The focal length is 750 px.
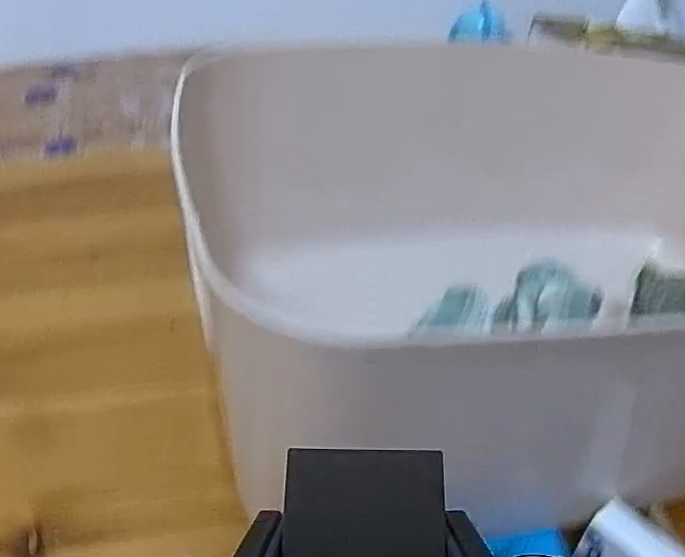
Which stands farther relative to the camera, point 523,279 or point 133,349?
point 133,349

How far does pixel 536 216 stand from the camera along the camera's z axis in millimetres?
406

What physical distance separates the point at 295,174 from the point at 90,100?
0.900 feet

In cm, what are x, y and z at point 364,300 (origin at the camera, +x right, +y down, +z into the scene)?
(1.1, 1.1, 36.9)

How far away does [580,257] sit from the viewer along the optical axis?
1.336 ft

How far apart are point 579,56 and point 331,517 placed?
30.3 centimetres

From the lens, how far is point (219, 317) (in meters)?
0.19

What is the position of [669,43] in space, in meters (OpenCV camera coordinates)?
(0.282, -0.211, 0.588)

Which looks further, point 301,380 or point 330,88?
point 330,88

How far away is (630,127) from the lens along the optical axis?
0.39m

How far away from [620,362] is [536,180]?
0.731 feet

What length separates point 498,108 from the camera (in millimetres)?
365

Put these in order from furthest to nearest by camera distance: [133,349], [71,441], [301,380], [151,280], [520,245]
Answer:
[520,245]
[151,280]
[133,349]
[71,441]
[301,380]

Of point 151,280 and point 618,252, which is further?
point 618,252

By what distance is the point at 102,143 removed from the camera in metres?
0.49

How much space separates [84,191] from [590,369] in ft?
1.14

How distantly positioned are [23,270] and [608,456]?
0.30m

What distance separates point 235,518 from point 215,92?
17.8 centimetres

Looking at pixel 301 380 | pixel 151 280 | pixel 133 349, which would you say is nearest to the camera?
pixel 301 380

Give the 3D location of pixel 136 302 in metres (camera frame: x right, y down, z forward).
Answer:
(-0.102, 0.010, 0.360)

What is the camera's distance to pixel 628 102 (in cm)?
37.7

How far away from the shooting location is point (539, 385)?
0.611 ft

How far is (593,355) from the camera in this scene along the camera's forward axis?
18.1 centimetres
